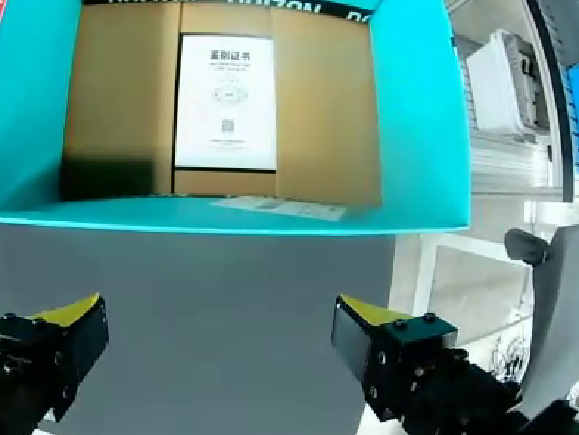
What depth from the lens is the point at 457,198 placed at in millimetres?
250

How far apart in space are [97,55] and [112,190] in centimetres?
17.3

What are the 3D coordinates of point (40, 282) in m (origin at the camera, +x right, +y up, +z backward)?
(-0.307, -0.091, -0.296)

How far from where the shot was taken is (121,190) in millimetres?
313

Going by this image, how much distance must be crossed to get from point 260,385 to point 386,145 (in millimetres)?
344

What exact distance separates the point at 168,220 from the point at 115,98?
22.1 centimetres

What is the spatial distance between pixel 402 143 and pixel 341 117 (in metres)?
0.083

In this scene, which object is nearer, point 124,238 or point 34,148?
point 34,148

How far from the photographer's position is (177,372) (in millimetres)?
347

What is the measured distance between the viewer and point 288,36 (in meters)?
0.340

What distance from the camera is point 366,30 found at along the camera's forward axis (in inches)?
14.17

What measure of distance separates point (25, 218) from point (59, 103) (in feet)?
0.624

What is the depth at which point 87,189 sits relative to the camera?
0.992 feet

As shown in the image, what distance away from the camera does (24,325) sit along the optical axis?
6.1 centimetres

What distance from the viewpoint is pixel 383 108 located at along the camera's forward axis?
36.0 centimetres

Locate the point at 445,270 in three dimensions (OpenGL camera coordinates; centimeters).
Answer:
(39.8, -13.6, -70.7)

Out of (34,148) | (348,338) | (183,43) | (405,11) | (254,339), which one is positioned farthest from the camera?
(254,339)

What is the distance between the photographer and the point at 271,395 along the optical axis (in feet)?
1.245

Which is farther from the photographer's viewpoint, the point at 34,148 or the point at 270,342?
the point at 270,342

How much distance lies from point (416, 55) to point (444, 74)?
0.051 m

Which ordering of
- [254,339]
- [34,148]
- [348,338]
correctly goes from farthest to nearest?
[254,339], [34,148], [348,338]

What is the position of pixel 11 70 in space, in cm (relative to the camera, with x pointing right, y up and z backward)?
(-23.1, 12.6, -16.3)

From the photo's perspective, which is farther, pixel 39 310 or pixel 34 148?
pixel 39 310
